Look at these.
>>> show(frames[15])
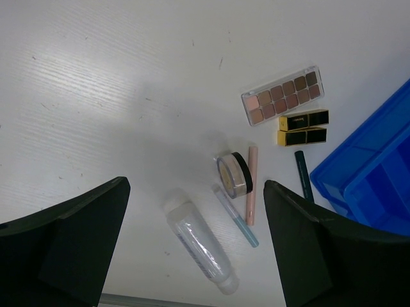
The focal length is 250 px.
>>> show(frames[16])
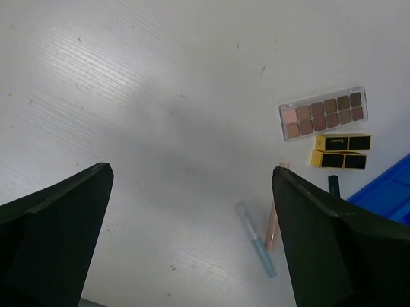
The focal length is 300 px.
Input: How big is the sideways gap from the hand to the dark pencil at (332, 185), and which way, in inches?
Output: Right 7.7 inches
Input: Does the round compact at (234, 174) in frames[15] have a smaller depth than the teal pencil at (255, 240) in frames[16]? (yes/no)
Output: Yes
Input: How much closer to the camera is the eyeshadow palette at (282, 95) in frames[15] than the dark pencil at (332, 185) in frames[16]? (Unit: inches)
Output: 2.3 inches
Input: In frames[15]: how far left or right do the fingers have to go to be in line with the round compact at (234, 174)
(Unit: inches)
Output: Right 1.7 inches
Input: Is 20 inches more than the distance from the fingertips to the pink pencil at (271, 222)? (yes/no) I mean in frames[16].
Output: Yes
